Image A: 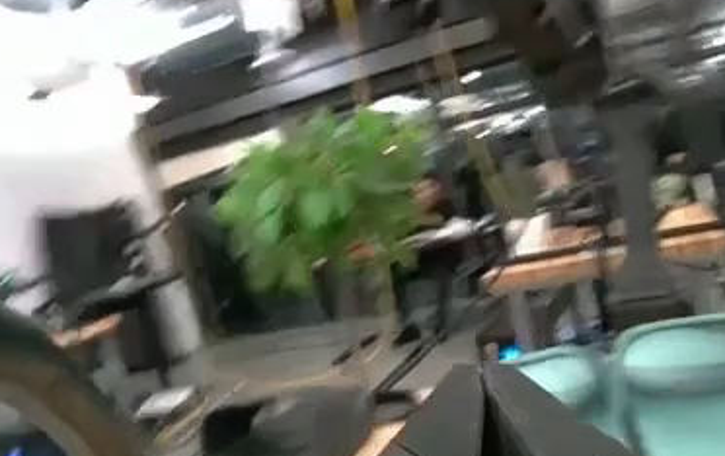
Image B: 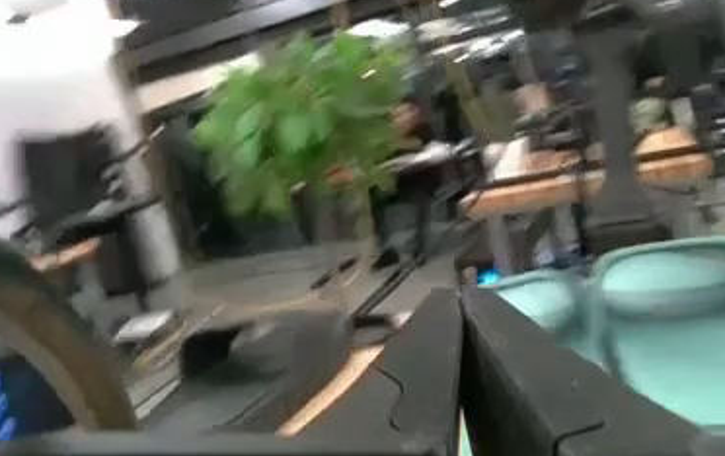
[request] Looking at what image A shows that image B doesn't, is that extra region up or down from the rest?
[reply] up
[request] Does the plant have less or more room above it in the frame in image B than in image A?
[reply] less
